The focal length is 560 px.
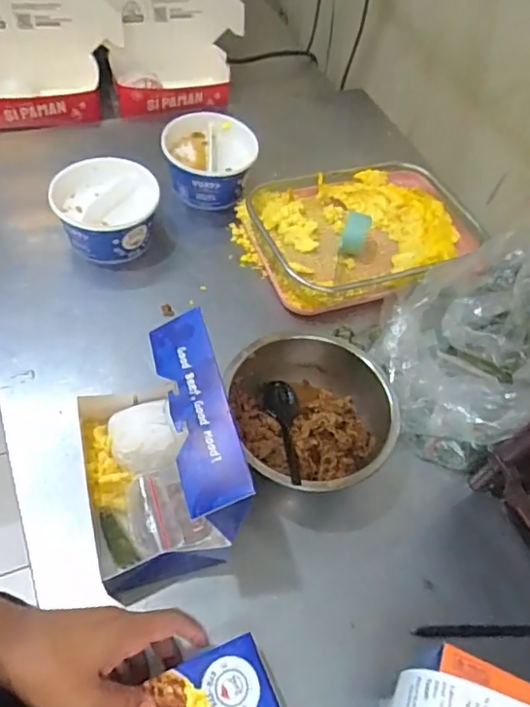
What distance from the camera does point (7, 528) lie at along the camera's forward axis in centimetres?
127.8

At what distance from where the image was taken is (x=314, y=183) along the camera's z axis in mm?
770

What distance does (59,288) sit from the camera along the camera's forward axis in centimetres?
66.7

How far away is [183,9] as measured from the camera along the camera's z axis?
88.6 cm

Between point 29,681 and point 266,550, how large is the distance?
0.23 meters

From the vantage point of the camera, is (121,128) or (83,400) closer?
(83,400)

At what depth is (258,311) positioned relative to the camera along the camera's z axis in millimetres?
691

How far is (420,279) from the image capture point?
66.7 cm

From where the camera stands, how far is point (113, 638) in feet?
1.24

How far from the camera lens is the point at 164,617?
0.41m

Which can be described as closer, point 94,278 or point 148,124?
point 94,278

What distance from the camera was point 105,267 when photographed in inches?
27.13

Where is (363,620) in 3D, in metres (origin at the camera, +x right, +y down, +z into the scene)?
(0.086, 0.232, 0.492)

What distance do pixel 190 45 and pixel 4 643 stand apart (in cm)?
89.1

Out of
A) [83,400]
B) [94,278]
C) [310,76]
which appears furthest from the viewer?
[310,76]

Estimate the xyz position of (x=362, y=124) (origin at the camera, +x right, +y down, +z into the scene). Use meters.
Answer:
(0.170, -0.398, 0.983)

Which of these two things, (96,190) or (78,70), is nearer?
(96,190)

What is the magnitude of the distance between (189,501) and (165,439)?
123 mm

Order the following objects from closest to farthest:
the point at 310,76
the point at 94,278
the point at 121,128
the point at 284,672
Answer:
the point at 284,672, the point at 94,278, the point at 121,128, the point at 310,76

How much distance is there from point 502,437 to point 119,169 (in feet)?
1.76

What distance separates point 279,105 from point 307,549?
755 millimetres

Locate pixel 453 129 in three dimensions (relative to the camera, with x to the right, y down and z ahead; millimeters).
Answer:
(351, -416, 1051)

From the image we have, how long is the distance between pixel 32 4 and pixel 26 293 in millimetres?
484
